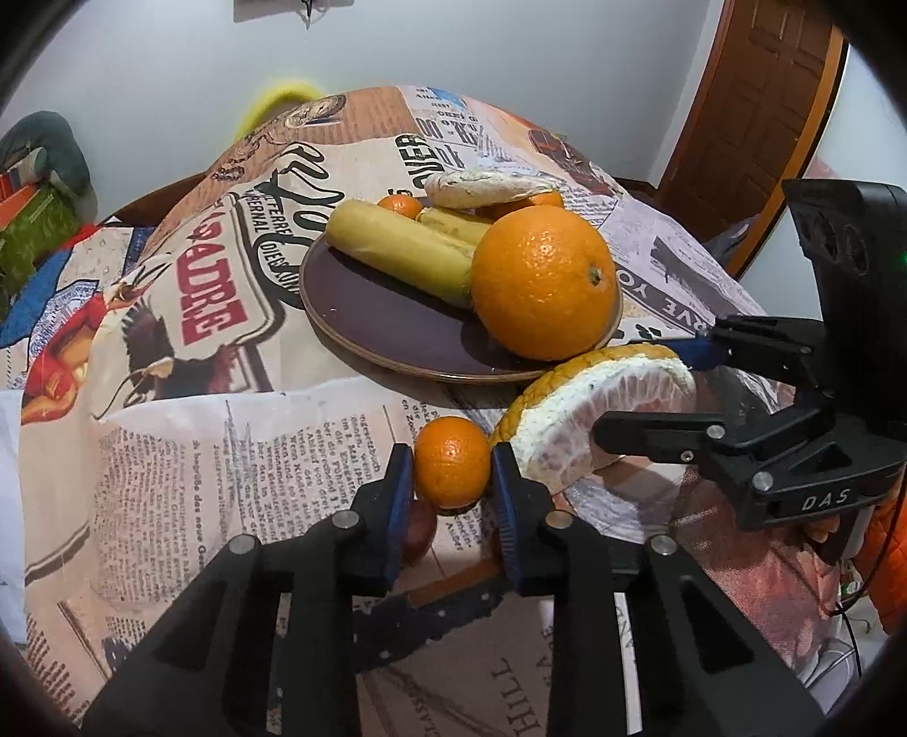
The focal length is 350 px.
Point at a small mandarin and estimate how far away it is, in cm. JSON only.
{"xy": [452, 461], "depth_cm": 11.0}
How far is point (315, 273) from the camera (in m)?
0.18
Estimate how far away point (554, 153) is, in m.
0.46
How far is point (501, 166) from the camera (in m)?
0.37
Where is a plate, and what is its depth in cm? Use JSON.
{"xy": [363, 335], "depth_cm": 16.1}
